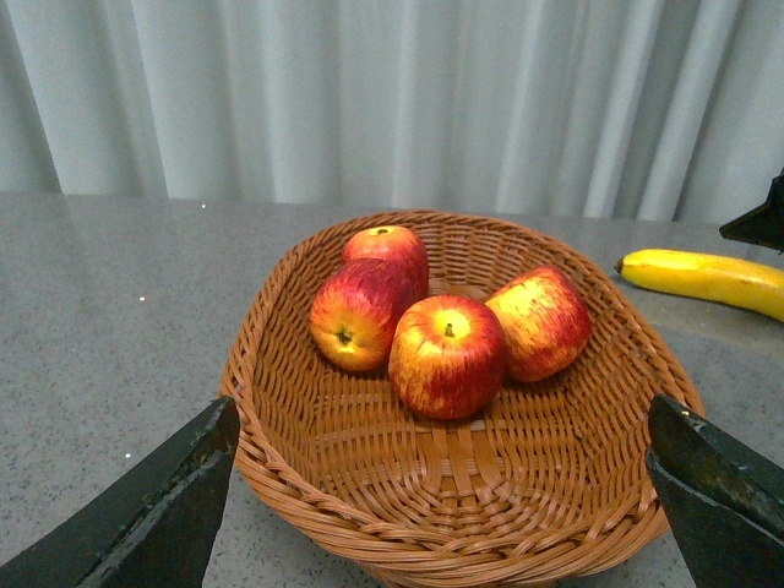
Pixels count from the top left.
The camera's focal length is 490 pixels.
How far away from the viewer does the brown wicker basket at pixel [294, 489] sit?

Approximately 0.183 m.

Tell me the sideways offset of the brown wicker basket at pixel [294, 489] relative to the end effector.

About 0.045 m left.

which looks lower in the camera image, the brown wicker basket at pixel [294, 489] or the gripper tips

In the camera image, the brown wicker basket at pixel [294, 489] appears lower than the gripper tips.

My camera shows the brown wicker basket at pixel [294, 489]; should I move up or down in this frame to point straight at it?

It has to go down to point at the brown wicker basket at pixel [294, 489].

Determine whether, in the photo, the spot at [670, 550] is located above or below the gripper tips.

In the photo, the spot at [670, 550] is below the gripper tips.

